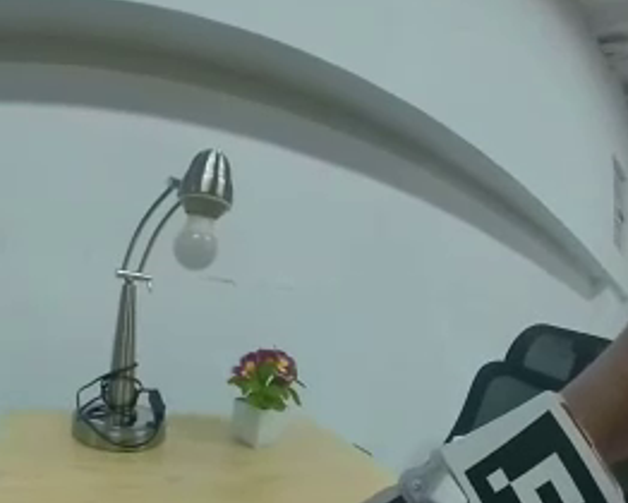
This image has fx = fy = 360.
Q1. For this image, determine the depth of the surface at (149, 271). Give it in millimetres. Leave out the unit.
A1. 735

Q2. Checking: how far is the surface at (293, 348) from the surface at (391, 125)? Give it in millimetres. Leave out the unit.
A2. 686

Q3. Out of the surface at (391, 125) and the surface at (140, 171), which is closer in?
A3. surface at (140, 171)

